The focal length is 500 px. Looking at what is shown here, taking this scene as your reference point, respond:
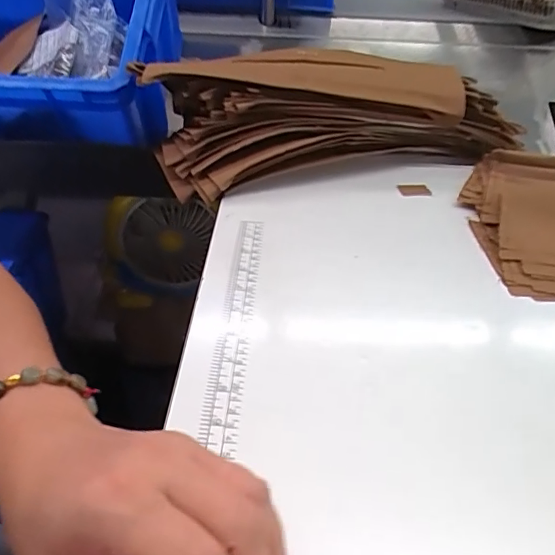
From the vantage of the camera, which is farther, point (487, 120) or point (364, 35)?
point (364, 35)

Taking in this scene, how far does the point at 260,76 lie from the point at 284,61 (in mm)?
52

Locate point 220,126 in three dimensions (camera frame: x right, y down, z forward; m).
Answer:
(-0.060, -0.157, 0.520)

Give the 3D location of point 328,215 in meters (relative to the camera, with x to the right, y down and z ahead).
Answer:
(0.053, -0.064, 0.518)

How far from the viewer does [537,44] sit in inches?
33.43

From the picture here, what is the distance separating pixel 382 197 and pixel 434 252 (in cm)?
8.6

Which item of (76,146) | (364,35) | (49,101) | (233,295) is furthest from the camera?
(364,35)

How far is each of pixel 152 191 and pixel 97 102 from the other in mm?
139

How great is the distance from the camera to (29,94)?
54.7 cm

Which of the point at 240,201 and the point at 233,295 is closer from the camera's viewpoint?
the point at 233,295

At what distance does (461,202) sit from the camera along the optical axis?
0.507 metres

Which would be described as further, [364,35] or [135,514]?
[364,35]

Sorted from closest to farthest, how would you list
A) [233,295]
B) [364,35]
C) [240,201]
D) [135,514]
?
[135,514], [233,295], [240,201], [364,35]

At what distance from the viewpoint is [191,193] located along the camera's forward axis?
52.2 centimetres

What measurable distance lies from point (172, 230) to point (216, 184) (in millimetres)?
385

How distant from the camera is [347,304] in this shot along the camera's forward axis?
59.9 cm

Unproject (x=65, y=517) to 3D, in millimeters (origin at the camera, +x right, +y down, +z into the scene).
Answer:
(-80, 91, 189)

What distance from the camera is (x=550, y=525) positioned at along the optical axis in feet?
2.063

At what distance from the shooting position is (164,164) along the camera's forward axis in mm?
525

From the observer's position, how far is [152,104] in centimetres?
67.0

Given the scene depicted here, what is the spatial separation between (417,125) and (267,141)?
0.563ft

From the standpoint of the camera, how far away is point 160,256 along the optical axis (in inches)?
35.65

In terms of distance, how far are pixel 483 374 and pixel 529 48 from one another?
0.589 meters
